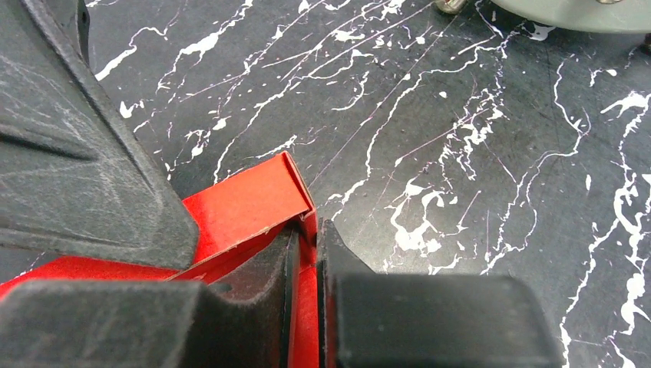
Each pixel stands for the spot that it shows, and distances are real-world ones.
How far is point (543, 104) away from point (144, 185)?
0.792 ft

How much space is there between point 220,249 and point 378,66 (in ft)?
0.588

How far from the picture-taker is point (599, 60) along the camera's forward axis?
0.236 meters

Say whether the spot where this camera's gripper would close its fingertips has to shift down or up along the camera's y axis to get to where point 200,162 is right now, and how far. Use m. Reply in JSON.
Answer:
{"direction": "up", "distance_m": 0.033}

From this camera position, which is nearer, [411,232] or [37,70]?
[37,70]

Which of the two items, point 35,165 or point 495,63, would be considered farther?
point 495,63

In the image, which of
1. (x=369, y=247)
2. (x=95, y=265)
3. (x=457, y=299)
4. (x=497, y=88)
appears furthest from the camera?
(x=497, y=88)

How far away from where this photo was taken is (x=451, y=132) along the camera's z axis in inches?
8.29

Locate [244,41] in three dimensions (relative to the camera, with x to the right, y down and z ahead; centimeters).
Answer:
(-5.8, -10.3, 23.4)

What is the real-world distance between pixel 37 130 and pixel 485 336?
95 millimetres

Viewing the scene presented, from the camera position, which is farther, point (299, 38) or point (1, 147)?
point (299, 38)

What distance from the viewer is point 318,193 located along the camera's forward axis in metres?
0.192

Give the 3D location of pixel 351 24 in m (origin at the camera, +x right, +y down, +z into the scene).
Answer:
(0.018, -0.119, 0.243)

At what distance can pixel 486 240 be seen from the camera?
184 mm

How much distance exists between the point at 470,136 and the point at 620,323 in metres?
0.125

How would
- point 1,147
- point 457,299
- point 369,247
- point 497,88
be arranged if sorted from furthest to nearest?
point 497,88, point 369,247, point 1,147, point 457,299

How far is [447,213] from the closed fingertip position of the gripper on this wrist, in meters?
0.087

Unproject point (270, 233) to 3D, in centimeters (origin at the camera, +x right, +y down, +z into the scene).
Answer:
(-1.8, 1.5, 10.8)

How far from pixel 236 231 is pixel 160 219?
0.071ft

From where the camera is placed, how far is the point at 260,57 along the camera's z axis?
229mm

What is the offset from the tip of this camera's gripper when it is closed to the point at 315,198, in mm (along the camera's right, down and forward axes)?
(2, -11, 42)

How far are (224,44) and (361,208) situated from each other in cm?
15.1

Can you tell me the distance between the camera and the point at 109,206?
81 mm

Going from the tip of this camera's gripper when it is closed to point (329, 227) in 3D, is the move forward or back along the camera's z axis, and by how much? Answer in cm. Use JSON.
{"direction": "back", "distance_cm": 1.8}

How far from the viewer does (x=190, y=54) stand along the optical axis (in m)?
0.229

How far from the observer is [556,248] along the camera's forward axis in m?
0.184

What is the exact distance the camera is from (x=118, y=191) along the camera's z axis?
82 mm
